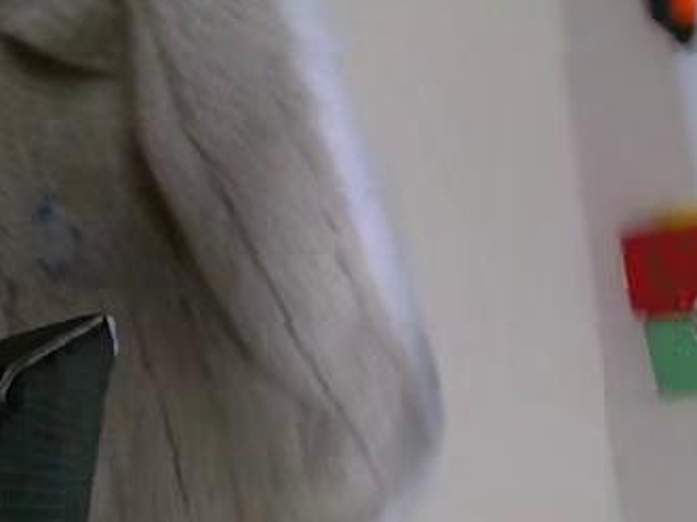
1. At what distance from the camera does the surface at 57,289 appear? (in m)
0.130 meters
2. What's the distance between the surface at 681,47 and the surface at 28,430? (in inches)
21.6 inches
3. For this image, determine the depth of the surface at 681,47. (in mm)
541 millimeters
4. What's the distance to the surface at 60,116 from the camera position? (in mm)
132 millimeters
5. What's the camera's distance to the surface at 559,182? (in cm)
36.3 centimeters
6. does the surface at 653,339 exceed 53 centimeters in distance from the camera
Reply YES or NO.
NO
